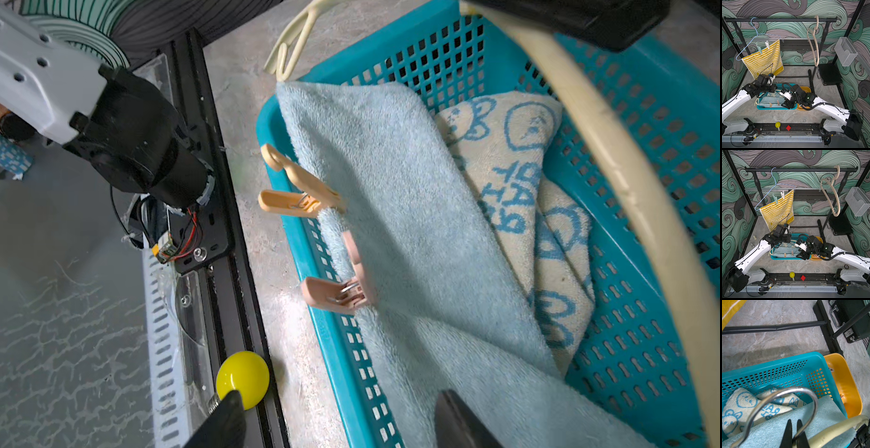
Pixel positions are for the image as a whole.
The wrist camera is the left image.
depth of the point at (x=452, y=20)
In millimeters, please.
284 mm
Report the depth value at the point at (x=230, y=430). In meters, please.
0.080 m
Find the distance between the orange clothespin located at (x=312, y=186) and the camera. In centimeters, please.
17.4 cm
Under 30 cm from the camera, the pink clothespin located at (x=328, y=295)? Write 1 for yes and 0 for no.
1
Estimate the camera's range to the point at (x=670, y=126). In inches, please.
8.6 in
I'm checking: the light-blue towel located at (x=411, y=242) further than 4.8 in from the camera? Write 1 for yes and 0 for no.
1
